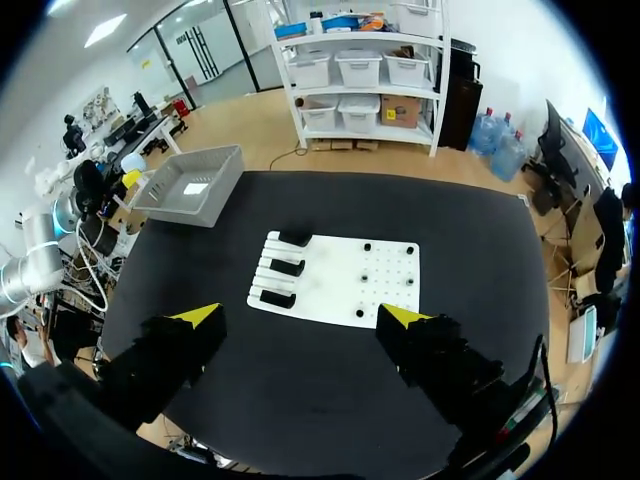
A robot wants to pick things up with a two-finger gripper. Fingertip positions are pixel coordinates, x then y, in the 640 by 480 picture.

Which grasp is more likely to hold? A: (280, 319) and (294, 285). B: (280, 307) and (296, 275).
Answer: A

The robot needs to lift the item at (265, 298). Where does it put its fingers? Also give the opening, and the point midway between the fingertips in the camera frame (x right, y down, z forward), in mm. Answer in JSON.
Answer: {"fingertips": [[277, 313], [283, 289]], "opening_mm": 42, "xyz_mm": [-45, 115, 343]}

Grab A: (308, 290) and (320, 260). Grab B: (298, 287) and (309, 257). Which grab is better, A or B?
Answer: B

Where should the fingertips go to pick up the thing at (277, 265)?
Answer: [[287, 280], [292, 260]]

